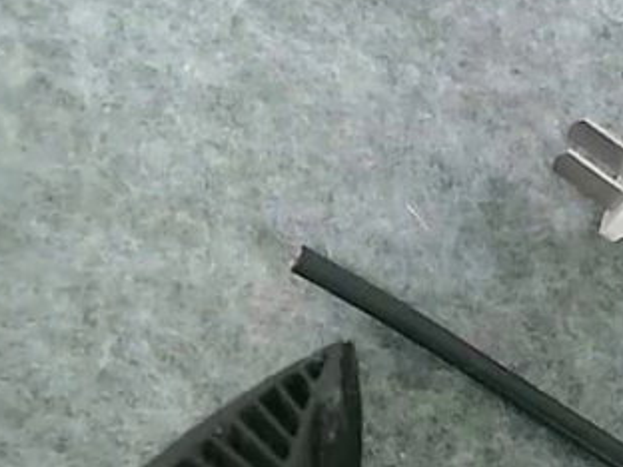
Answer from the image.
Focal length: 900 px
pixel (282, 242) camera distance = 165 millimetres
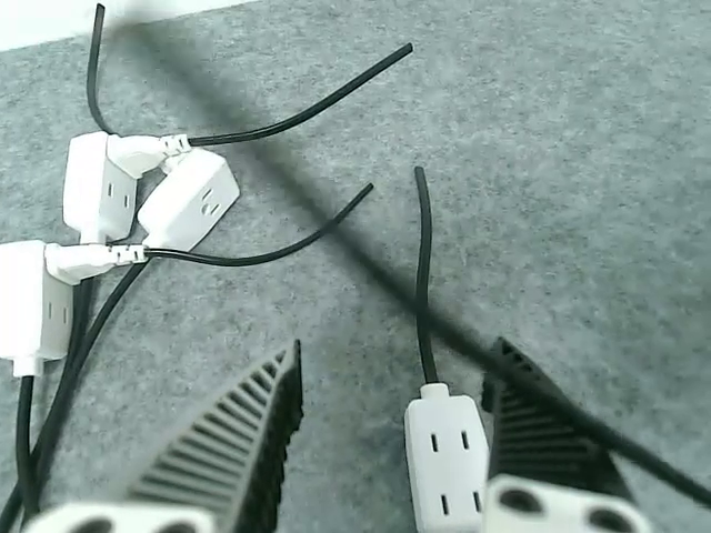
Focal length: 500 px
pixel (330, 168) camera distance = 285 millimetres
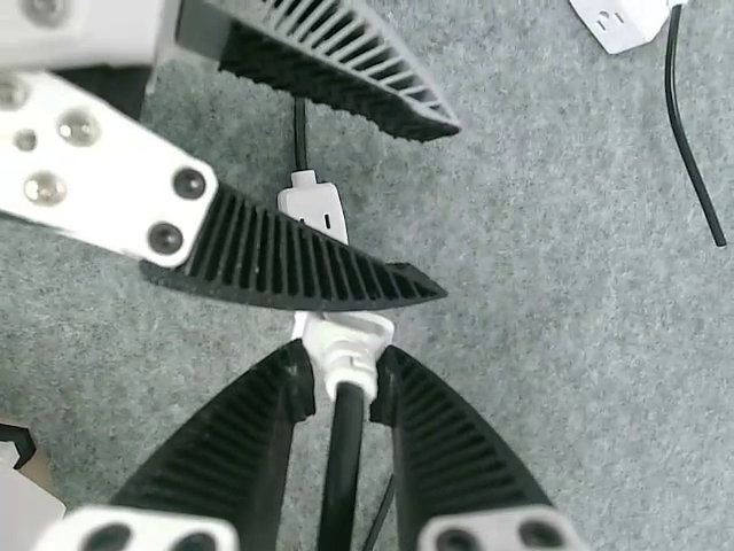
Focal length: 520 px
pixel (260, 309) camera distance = 267 millimetres
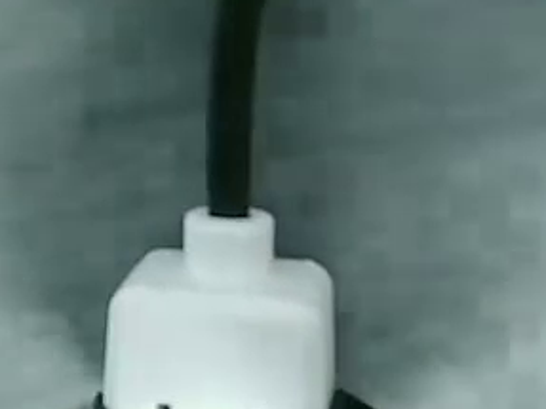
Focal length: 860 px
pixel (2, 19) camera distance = 132 millimetres
